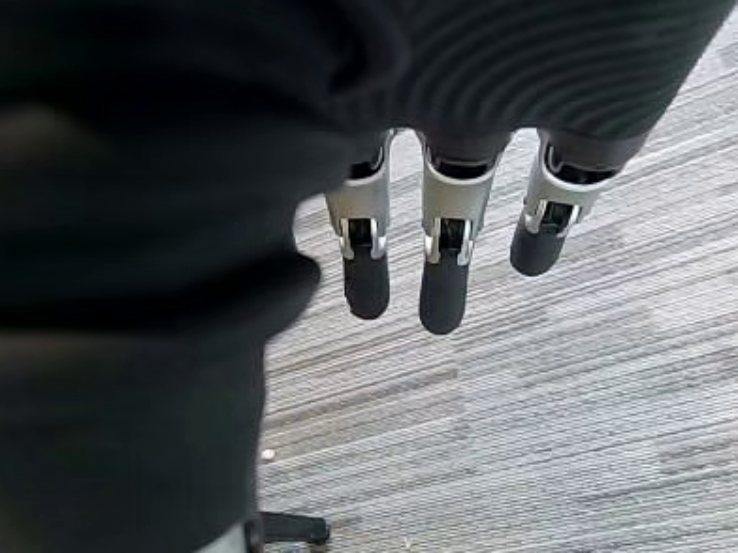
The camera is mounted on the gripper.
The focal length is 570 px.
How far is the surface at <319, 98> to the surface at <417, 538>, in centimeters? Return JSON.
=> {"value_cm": 59.8}
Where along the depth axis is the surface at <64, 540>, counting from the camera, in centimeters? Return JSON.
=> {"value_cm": 5.0}
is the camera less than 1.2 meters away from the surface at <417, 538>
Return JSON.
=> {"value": true}
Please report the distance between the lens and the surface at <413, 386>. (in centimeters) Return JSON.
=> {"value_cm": 64.7}
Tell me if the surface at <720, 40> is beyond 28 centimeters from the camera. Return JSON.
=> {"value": true}
